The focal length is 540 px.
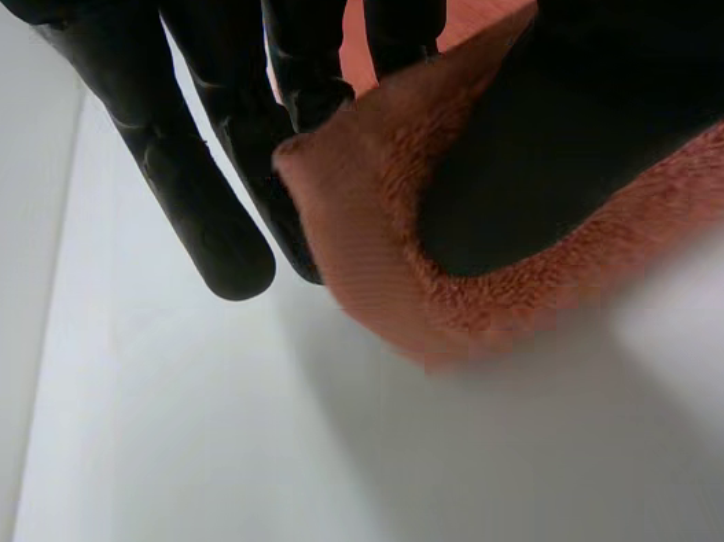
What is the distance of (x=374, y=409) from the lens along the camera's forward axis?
0.646 feet

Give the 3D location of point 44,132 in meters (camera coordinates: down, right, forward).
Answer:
(-0.133, -0.304, 0.530)

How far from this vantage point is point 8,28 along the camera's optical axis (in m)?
0.600

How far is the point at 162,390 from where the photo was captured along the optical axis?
0.274m

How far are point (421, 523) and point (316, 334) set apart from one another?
9.2 centimetres

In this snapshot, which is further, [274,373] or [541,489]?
[274,373]

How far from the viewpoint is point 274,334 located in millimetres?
248

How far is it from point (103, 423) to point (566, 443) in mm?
241

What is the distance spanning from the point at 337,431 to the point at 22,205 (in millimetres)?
365

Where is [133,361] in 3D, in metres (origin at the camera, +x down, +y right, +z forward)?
(0.050, -0.125, 0.298)

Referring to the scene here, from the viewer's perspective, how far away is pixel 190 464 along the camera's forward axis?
0.789ft

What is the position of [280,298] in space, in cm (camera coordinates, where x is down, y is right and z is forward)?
(1.3, -3.8, 25.7)

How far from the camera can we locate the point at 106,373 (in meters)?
0.307

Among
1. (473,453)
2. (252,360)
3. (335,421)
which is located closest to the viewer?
(473,453)

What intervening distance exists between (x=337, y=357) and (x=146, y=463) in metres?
0.115

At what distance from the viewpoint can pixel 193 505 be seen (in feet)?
0.749

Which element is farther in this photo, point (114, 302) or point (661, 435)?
point (114, 302)

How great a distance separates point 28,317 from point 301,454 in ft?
0.859

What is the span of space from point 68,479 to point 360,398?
18.5 centimetres

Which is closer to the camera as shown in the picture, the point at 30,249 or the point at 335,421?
the point at 335,421

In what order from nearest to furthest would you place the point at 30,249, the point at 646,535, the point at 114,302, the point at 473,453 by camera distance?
1. the point at 646,535
2. the point at 473,453
3. the point at 114,302
4. the point at 30,249

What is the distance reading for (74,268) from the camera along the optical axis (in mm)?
397

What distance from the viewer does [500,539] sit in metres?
0.153
